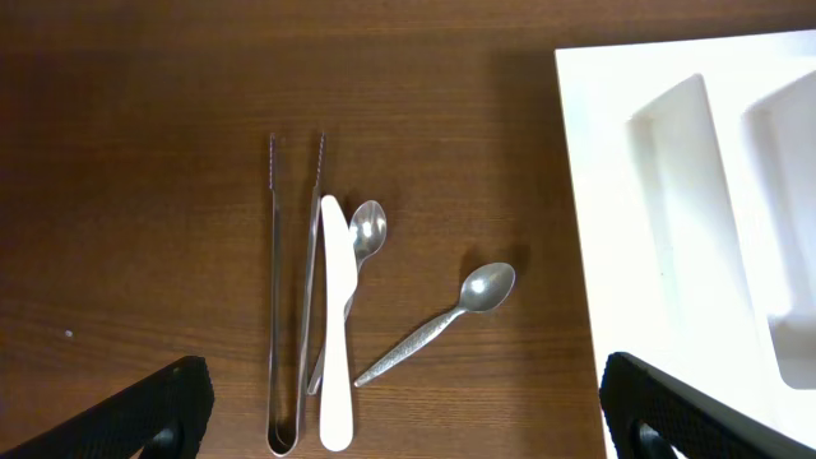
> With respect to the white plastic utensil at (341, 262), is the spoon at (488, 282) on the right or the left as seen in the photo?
Right.
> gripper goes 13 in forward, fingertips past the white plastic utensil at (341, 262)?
Yes.
